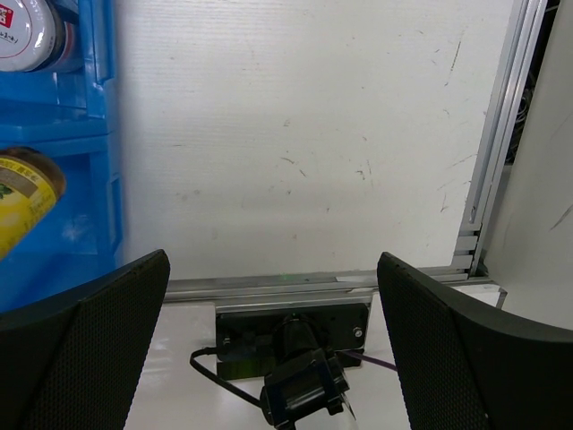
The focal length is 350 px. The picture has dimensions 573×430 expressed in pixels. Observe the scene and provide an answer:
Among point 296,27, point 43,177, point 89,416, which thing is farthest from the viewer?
point 296,27

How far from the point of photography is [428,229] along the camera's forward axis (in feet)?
1.463

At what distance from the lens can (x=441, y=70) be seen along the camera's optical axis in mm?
373

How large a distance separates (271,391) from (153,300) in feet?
0.805

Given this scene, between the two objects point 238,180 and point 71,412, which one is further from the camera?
point 238,180

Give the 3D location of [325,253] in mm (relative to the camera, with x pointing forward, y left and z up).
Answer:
(431, -47, -40)

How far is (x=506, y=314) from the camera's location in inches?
3.31

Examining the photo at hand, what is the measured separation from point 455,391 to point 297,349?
32.7 cm

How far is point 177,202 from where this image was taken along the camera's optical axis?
375 millimetres

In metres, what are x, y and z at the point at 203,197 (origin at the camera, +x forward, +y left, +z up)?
(0.378, 0.089, 0.025)

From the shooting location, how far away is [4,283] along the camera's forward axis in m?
0.313

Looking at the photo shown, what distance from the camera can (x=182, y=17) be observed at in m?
0.313

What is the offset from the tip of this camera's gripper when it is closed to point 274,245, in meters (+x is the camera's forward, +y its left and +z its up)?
(0.266, 0.008, -0.013)

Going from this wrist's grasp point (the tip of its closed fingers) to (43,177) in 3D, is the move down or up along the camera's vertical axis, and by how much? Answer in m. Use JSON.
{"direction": "up", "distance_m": 0.043}

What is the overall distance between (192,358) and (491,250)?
0.445 m

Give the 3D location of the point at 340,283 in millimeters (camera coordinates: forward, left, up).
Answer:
(461, -71, -83)

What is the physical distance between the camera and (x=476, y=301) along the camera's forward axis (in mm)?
94

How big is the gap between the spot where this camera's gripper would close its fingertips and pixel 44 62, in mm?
218

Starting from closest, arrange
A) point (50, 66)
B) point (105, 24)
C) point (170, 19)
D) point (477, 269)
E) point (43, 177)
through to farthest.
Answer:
point (43, 177) → point (50, 66) → point (105, 24) → point (170, 19) → point (477, 269)

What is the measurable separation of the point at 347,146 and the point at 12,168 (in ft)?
0.971

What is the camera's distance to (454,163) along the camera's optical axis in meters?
0.417

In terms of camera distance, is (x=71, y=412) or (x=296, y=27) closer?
(x=71, y=412)

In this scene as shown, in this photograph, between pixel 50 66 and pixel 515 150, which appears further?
pixel 515 150

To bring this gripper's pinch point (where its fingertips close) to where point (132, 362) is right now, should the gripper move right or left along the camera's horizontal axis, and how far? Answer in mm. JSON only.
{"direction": "left", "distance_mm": 45}

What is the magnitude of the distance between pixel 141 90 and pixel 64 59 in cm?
7.7

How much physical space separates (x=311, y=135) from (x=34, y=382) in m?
0.336

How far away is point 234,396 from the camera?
1.586ft
